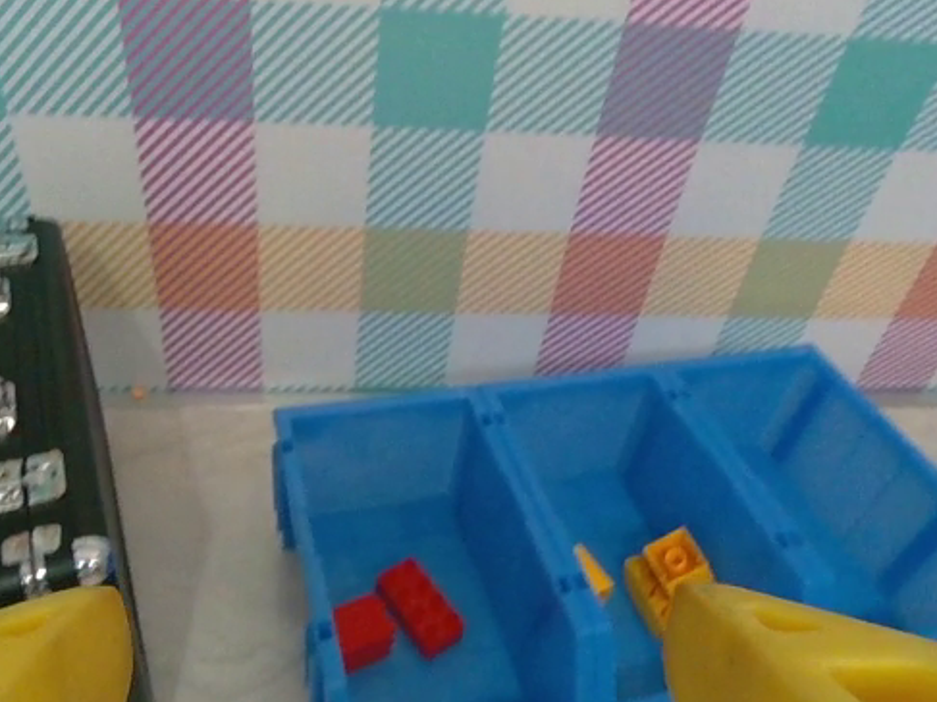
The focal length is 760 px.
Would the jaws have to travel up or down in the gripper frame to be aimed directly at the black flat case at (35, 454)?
Down.
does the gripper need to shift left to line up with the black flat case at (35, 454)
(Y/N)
Y.
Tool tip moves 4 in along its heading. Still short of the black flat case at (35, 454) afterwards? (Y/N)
Y.
